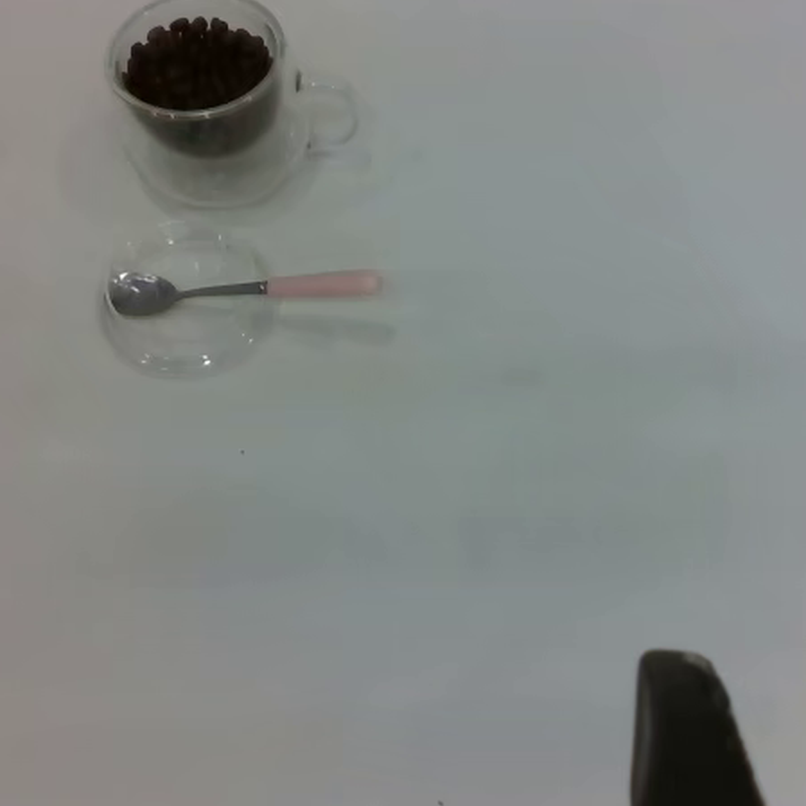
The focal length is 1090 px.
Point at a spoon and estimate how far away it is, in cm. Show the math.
Pixel: (137, 293)
Endpoints: (108, 294), (376, 292)
Size in pixels = √((376 − 108)² + (294 − 292)²) = 268 px
Real size ≈ 13.5 cm
Distance = focal length × real size ÷ size in pixels = 1090 × 13.5 ÷ 268 = 54.9 cm
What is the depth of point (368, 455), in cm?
51.7
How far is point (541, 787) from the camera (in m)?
0.447
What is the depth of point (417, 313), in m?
0.555
